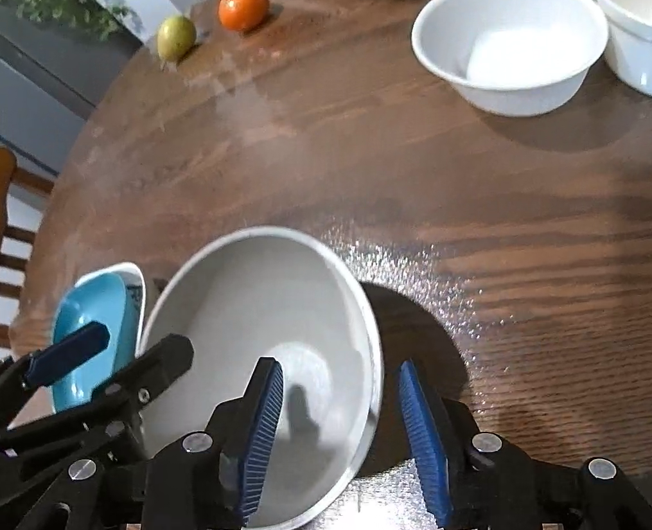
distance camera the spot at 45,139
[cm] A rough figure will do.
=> 116
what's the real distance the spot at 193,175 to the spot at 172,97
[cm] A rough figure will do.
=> 17
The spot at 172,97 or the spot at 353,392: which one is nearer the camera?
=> spot at 353,392
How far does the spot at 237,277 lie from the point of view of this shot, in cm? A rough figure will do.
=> 21
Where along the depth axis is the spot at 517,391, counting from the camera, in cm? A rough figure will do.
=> 16
